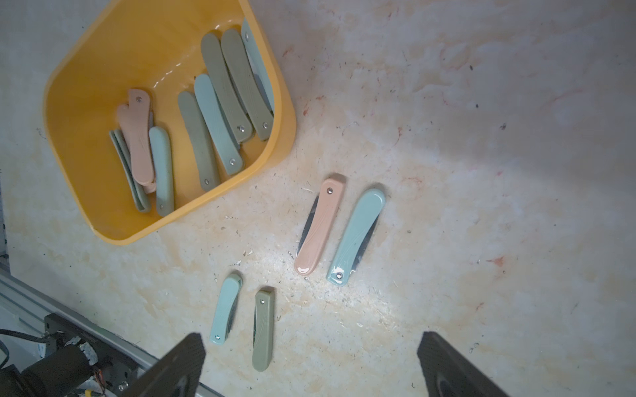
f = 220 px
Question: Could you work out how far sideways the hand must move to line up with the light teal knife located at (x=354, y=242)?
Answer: The TCP must translate sideways to align with the light teal knife located at (x=354, y=242), by 37 mm to the right.

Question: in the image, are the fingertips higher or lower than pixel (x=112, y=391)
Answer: The fingertips are higher in the image.

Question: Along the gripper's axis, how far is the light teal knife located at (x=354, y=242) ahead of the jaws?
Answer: Looking down the gripper's axis, the fingertips are behind the light teal knife located at (x=354, y=242) by 115 mm.

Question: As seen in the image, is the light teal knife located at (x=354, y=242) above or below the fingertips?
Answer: The light teal knife located at (x=354, y=242) appears above the fingertips in the image.

